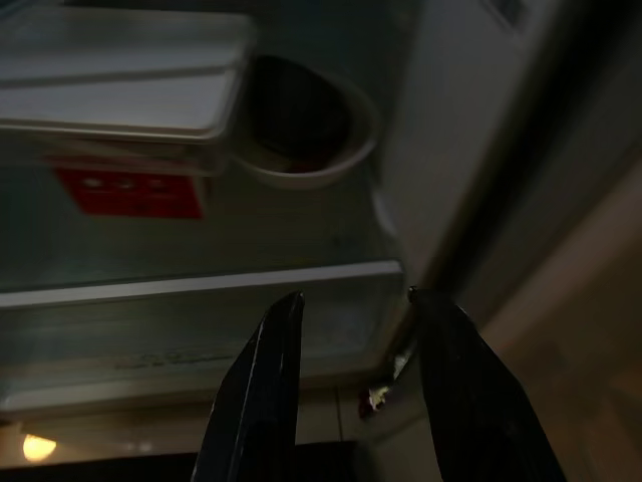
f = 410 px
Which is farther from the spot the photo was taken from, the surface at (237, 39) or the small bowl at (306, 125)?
The small bowl at (306, 125)
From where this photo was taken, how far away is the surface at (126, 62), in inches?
11.5 inches
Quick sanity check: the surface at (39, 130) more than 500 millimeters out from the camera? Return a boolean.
False
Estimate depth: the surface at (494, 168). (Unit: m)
0.202 meters
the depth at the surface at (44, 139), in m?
0.261 meters
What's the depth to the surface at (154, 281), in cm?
31.7 centimeters
